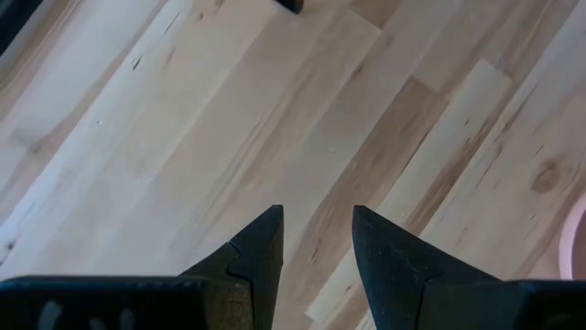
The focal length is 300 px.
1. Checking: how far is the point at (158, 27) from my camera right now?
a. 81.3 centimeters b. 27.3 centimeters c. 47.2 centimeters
b
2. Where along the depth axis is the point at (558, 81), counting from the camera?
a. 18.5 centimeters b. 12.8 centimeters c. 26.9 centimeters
c
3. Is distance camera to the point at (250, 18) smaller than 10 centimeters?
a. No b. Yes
a
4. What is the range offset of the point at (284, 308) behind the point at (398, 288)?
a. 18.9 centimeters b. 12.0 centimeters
a
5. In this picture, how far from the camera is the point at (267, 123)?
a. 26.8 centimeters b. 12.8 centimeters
a
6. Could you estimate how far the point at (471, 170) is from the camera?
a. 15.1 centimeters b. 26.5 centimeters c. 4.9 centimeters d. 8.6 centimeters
b
